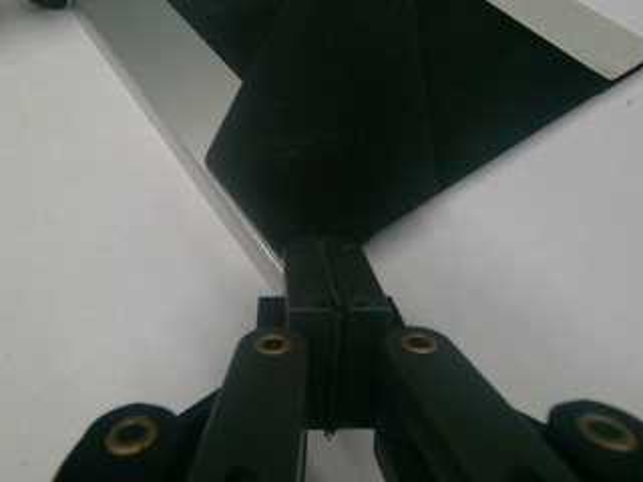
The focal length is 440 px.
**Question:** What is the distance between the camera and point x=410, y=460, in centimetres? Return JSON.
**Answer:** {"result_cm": 6.3}

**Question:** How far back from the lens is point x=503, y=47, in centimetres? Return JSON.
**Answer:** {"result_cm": 16.8}

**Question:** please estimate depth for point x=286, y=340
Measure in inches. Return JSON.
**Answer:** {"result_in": 2.7}

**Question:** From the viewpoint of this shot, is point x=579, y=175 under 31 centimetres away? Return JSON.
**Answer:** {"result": true}

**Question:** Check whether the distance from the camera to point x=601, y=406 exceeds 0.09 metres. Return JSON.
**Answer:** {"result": false}

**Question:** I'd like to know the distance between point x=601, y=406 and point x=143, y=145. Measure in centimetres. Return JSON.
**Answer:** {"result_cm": 13.0}

